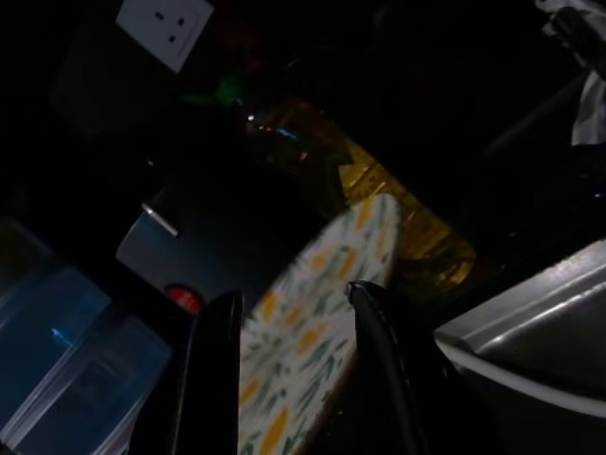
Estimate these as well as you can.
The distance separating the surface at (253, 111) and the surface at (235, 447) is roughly 0.432 meters.
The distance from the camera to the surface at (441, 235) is 0.484 meters.
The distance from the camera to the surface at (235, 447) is 0.074 meters.
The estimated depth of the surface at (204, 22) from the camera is 0.495 meters.
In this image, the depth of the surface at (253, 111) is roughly 0.485 meters.
